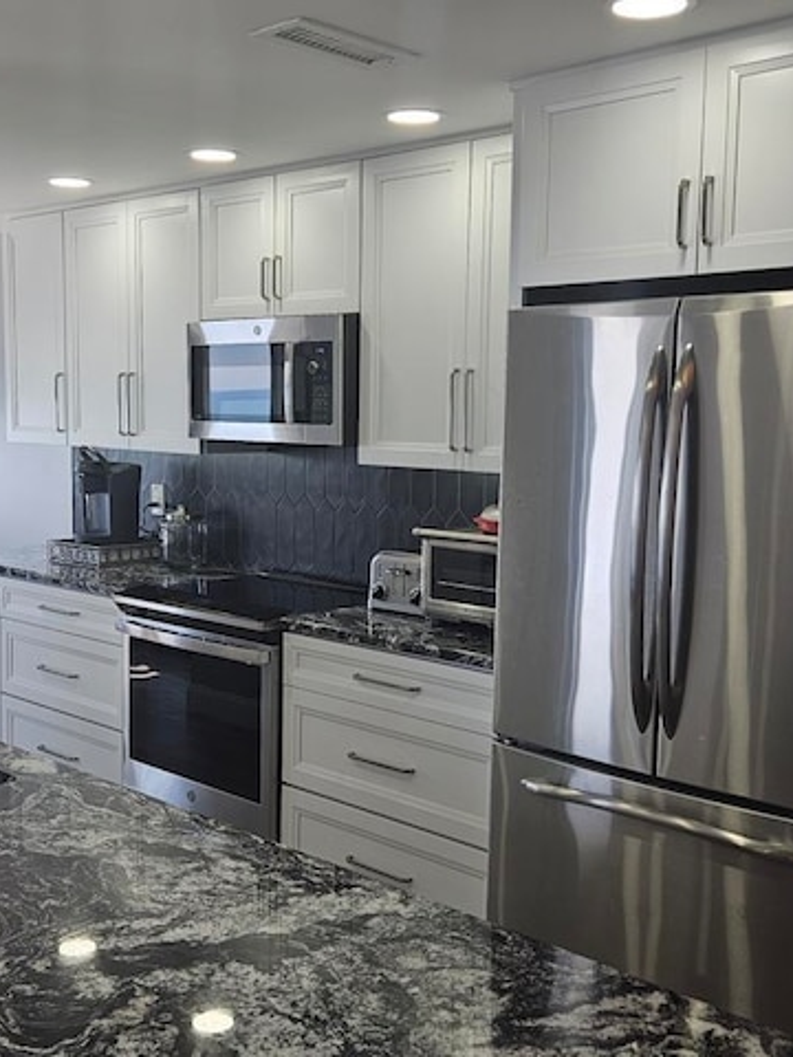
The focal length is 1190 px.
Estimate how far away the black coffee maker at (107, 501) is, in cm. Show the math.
Edges: (96, 449), (96, 544)
Real size ≈ 36.4 cm
Size in pixels = 544 - 449 = 95 px
Distance = focal length * real size / size in pixels = 1190 * 36.4 / 95 = 456.0 cm
